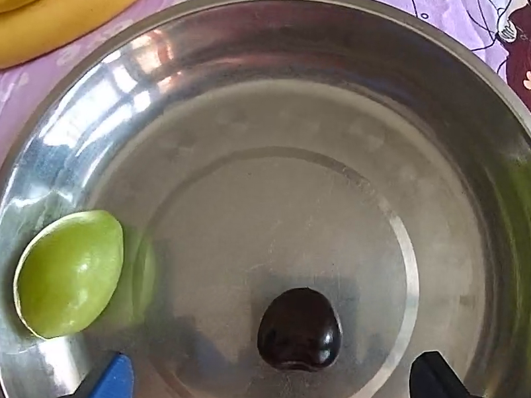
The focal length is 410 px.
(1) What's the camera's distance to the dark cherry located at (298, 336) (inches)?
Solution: 5.2 inches
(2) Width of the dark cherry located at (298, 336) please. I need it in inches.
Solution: 1.1 inches
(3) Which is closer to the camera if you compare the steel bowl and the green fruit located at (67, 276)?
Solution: the green fruit
